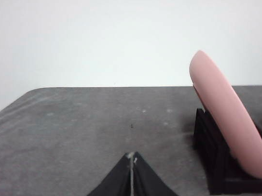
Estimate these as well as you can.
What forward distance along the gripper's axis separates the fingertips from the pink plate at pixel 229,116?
11.1 cm
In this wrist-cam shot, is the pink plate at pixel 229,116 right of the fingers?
Yes
